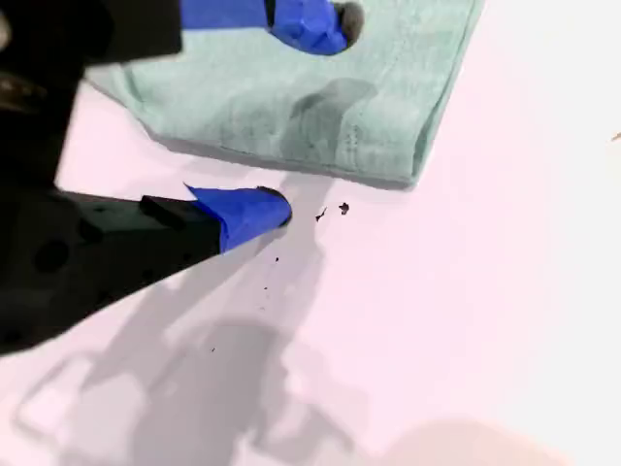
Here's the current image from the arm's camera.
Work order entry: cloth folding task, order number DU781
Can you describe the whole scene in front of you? A pale green cloth lies on a white, slightly pinkish surface with a few small dark specks on it. My black fingers with blue tips come in from the left and cast soft shadows on the surface.
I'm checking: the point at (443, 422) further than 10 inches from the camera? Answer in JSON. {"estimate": false}
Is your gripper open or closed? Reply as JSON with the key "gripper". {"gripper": "open"}
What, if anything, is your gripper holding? Nothing.
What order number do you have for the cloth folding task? The order number is DU781.
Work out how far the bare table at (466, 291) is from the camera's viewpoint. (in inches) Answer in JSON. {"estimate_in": 4.8}
